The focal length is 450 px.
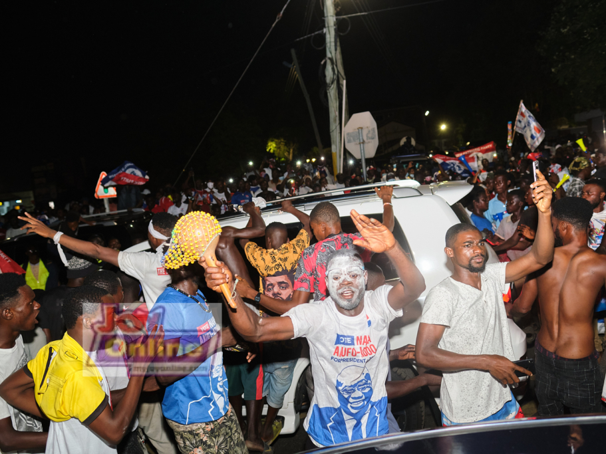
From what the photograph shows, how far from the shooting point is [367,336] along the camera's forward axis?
2.84 m

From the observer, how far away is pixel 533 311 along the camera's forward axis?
538cm

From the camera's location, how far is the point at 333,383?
2845 mm

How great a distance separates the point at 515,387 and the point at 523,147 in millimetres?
34299

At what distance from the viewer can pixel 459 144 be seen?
51168 millimetres

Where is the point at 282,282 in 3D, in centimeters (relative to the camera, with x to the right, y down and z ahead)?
(-18, 49, 401)

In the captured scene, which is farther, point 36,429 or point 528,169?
point 528,169

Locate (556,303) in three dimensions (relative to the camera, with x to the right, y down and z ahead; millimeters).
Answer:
(1907, 575, 3391)

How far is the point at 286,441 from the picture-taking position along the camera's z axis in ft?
14.8

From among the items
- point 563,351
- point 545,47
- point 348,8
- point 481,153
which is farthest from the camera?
point 545,47

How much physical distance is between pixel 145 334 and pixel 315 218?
1718 millimetres

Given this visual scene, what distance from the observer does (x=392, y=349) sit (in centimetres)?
378

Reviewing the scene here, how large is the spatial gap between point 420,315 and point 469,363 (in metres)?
0.94

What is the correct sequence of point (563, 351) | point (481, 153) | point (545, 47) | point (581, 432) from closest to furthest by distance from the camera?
point (581, 432) → point (563, 351) → point (481, 153) → point (545, 47)

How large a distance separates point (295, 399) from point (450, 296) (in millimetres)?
1925

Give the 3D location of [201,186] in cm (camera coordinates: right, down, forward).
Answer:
(-352, -141, 1588)

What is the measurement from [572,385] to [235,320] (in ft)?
8.32

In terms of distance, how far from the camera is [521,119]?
8981mm

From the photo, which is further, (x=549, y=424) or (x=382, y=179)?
(x=382, y=179)

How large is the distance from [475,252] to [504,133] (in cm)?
4286

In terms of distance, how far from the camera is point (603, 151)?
33.3 ft

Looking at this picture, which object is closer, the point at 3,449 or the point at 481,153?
the point at 3,449

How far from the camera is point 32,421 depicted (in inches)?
120
